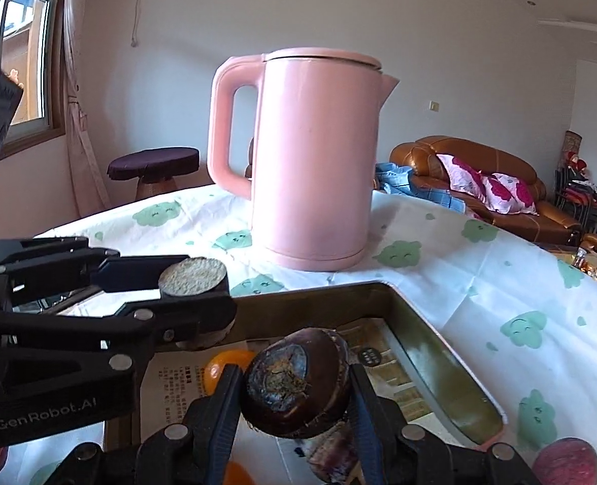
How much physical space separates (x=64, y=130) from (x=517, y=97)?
13.822 feet

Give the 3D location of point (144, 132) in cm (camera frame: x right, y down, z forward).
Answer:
(-113.4, -87.2, 204.5)

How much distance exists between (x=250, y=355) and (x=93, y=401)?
0.389ft

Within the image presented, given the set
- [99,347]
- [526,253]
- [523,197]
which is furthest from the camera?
[523,197]

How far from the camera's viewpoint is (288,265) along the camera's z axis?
33.3cm

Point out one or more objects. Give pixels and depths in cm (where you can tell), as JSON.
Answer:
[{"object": "purple fruit", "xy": [334, 455], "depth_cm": 12.0}, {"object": "tin", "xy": [445, 364], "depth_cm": 17.3}, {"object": "reddish-purple fruit", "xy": [565, 471]}, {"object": "dark round fruit", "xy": [296, 382], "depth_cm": 9.4}]

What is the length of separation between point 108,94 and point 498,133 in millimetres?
3626

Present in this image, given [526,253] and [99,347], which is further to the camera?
[526,253]

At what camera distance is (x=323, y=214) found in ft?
1.023

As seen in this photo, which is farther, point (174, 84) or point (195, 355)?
point (174, 84)

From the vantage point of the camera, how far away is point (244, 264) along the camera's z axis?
0.333 metres

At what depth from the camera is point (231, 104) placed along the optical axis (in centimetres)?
32.5

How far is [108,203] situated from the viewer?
193.2 cm

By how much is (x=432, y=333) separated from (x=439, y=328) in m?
0.079

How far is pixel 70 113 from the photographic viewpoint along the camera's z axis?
1.632 meters

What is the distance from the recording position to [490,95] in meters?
2.529

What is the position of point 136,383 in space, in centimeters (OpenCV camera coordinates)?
(-4.8, 4.0, 7.6)

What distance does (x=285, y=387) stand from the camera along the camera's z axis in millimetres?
93
